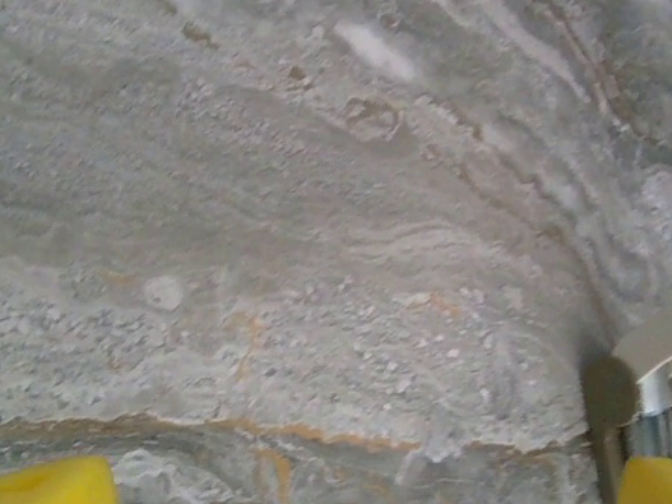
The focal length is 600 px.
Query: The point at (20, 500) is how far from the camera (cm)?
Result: 7.5cm.
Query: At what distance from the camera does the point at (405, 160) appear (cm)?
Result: I'd say 21.4cm.
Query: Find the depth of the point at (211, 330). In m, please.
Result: Approximately 0.178m.
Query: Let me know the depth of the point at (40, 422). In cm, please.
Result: Around 15.7cm.
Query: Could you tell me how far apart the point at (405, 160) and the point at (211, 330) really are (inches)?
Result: Looks like 3.6in.
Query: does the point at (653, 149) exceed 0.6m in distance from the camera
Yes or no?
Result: no
